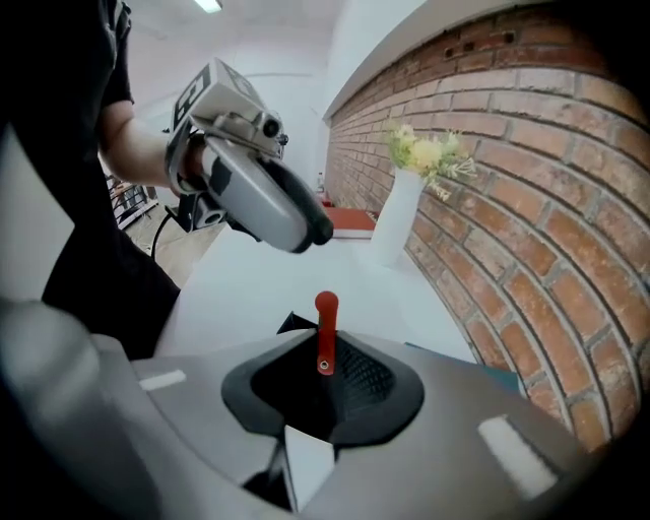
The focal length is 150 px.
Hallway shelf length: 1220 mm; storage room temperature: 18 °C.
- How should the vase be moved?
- Gently, keeping it upright.
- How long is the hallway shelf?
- The hallway shelf is 1220 mm long.
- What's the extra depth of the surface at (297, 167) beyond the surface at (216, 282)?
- approximately 2.175 meters
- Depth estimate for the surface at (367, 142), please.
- approximately 0.760 meters
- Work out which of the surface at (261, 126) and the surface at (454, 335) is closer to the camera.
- the surface at (261, 126)
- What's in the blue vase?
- The vase is white; it holds pale yellow flowers.
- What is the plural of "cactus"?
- The plural of "cactus" is "cacti" or "cactuses".
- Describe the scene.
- A gripper's dark jaws are near a red object above a white table. A person in black stands on the left with a grey device on their arm. A white vase of flowers and a red book-like item sit near a brick wall.
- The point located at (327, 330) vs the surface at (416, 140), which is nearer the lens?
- the point located at (327, 330)
